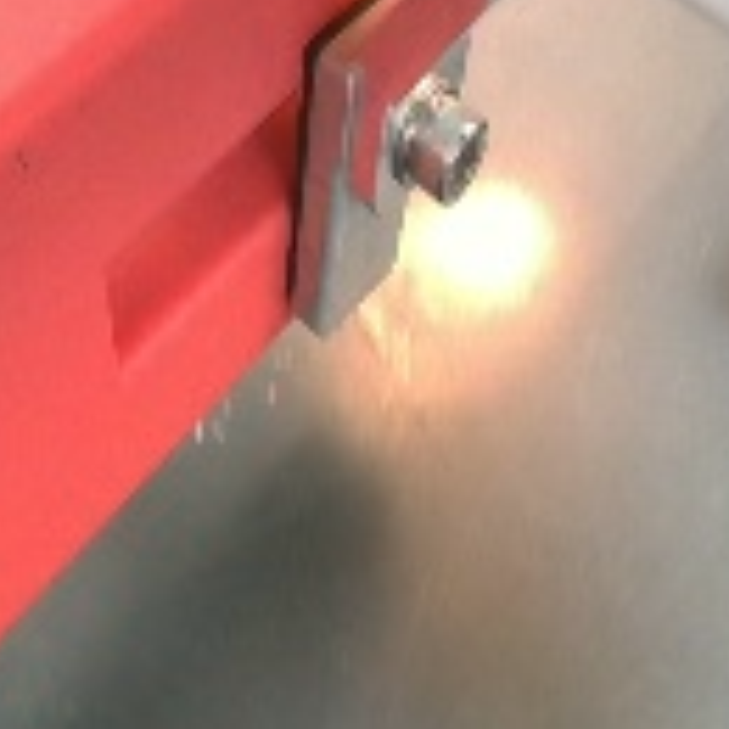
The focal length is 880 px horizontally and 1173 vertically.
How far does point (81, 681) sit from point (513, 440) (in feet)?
0.304

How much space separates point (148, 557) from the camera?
0.166 m

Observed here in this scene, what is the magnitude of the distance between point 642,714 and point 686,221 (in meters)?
0.097

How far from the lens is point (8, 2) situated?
0.088 m

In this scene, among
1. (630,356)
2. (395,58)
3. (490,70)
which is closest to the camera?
(395,58)

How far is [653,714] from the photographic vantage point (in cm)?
16.0

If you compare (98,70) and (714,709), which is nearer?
(98,70)

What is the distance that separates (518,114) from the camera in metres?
0.236

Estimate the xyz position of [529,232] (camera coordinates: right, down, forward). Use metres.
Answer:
(0.038, -0.023, 0.216)

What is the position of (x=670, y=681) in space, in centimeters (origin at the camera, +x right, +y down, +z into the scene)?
(5.2, 4.2, 16.3)

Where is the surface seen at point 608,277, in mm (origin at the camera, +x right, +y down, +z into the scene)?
(54, -15, 210)

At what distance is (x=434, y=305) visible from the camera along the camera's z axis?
202mm

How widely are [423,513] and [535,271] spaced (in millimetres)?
57

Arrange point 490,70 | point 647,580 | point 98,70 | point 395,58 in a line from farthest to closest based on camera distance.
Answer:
point 490,70 > point 647,580 > point 395,58 > point 98,70

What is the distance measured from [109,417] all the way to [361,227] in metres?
0.046

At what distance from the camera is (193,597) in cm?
16.3

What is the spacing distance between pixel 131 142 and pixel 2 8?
18mm

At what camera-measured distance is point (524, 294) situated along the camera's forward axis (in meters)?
0.206

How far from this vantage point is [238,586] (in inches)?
6.48

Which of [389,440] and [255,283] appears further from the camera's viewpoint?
[389,440]

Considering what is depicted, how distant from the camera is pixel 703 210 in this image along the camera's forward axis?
222 millimetres

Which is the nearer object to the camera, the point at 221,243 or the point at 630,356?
the point at 221,243

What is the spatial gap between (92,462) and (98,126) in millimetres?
42
